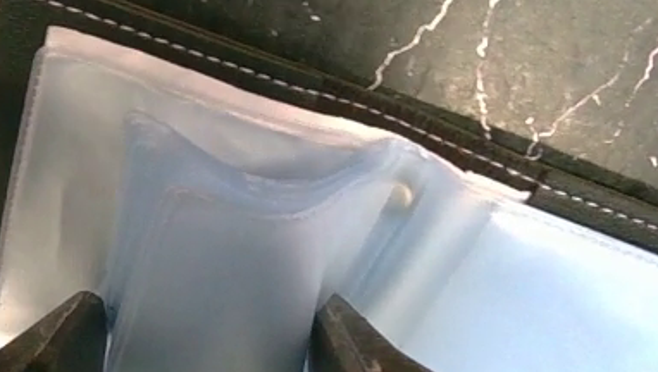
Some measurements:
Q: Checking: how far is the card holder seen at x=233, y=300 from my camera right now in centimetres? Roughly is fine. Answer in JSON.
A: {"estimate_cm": 14}
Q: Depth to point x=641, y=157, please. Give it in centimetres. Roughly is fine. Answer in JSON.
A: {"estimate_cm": 14}
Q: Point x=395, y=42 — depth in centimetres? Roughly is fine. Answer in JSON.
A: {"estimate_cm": 13}
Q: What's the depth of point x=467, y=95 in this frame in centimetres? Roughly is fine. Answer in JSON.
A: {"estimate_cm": 14}
